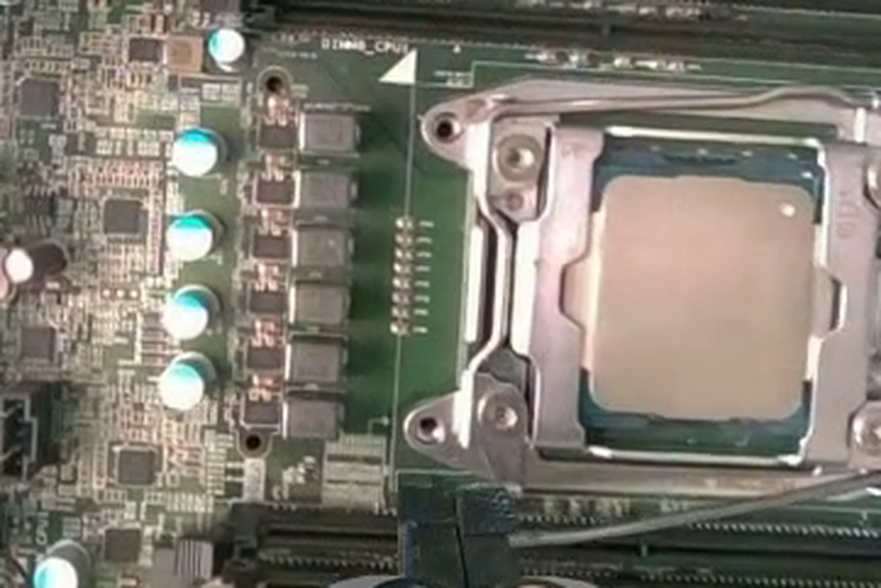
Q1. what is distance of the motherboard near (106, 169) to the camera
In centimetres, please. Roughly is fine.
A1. 18 cm from the camera.

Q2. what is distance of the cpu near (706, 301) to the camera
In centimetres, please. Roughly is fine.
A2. 18 cm from the camera.

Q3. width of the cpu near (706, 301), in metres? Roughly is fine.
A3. That'd be about 0.05 m.

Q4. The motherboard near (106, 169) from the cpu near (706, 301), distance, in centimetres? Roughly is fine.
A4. 11 cm or so.

